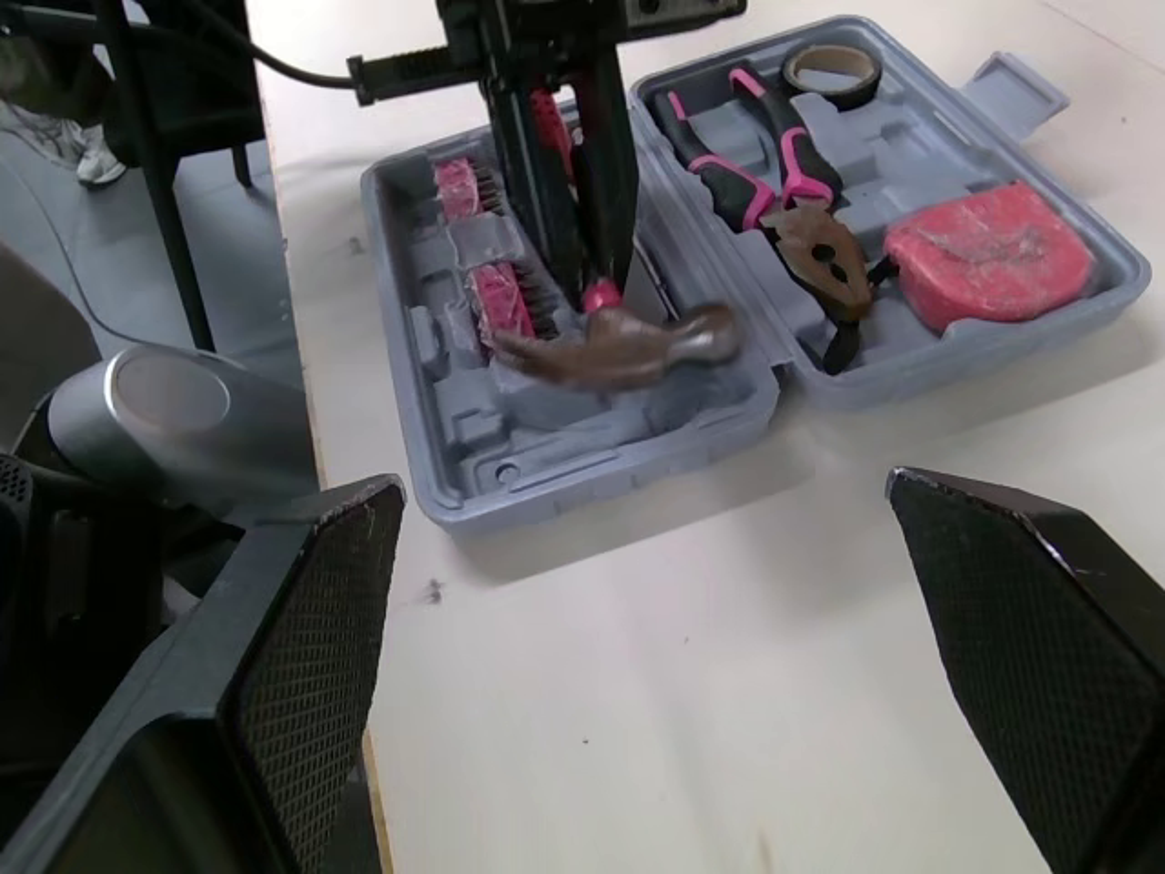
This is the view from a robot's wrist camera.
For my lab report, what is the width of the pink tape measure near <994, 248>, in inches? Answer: ~2.3 inches.
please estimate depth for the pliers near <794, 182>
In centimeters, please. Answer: ~27.7 centimeters.
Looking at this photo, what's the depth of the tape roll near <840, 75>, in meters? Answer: ~0.333 meters.
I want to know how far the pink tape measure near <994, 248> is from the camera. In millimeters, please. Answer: ~241 millimeters.
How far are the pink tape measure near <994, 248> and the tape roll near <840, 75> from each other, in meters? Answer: ~0.142 meters.
